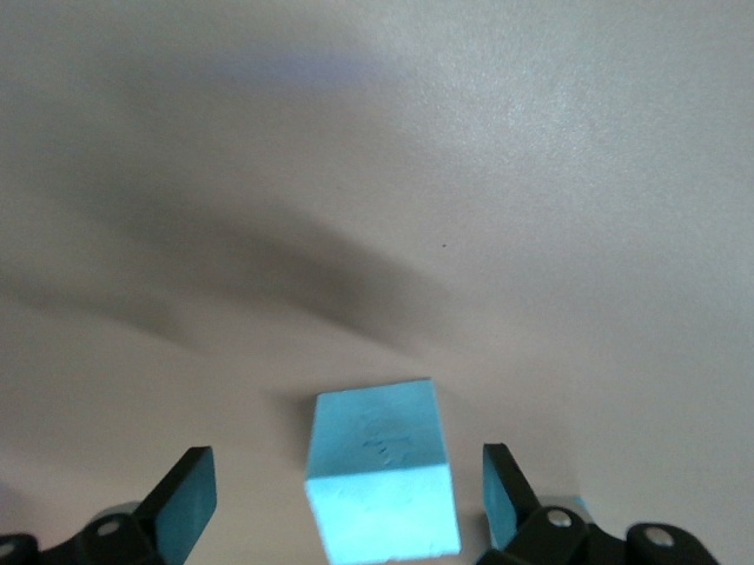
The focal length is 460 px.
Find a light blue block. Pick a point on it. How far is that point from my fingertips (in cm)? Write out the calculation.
Where the fingertips would meet: at (349, 450), depth ≈ 16.4 cm
Light blue block: at (383, 483), depth ≈ 19.0 cm
Forward = object depth − fingertip depth = 19.0 − 16.4 = 2.6 cm
Right of the fingertips ≈ 1.2 cm
Down from the fingertips ≈ 2.4 cm
Distance = √(forward² + right² + down²) = √(2.6² + 1.2² + 2.4²) = 3.7 cm
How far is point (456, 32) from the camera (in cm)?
17.0
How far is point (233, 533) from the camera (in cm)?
28.2
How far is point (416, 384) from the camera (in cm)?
23.5
